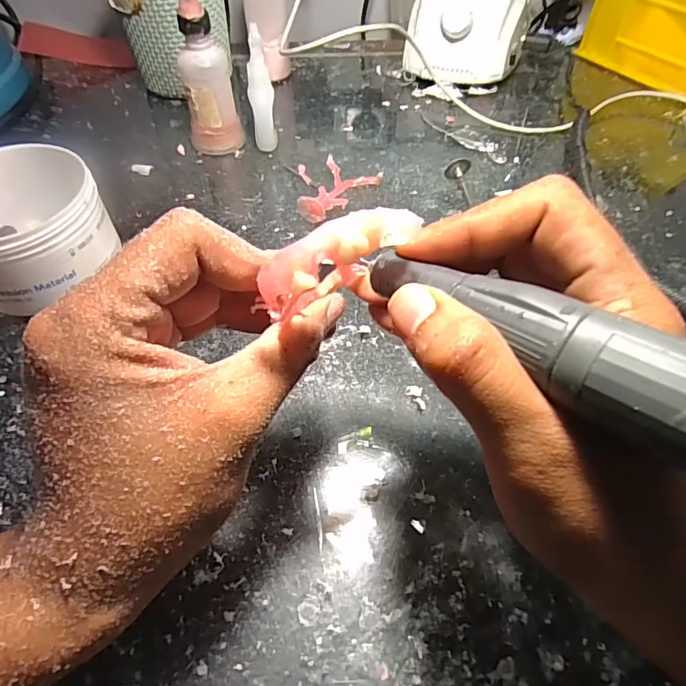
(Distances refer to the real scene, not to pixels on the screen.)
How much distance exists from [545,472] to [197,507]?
10.0 centimetres

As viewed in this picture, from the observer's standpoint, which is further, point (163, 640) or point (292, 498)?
point (292, 498)

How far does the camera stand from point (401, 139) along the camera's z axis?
41.8cm

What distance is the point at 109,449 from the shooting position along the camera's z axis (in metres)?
0.136

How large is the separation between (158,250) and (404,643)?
0.576 ft

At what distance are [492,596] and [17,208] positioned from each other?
1.162 feet

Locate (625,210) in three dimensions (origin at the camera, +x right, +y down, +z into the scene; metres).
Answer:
(0.210, -0.098, 0.359)

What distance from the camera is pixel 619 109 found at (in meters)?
0.444

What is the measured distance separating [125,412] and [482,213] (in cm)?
11.9

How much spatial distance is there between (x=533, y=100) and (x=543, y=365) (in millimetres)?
429

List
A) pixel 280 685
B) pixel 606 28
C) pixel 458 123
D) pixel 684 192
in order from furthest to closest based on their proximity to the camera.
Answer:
pixel 606 28, pixel 458 123, pixel 684 192, pixel 280 685

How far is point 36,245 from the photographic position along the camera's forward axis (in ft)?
0.862

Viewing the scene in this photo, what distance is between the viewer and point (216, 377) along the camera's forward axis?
0.149 m

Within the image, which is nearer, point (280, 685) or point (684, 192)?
point (280, 685)

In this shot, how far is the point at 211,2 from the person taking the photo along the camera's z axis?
1.343 ft

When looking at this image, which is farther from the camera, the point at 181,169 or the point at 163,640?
the point at 181,169

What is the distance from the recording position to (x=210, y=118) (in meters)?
0.378

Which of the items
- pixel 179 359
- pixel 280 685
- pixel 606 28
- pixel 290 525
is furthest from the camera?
pixel 606 28

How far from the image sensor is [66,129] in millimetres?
427

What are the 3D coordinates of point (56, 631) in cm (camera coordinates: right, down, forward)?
(-8.4, 8.5, 14.2)

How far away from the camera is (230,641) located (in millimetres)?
194

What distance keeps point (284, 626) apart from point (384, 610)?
4.2 cm

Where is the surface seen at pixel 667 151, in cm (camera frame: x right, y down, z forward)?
(27.2, -16.0, 40.6)
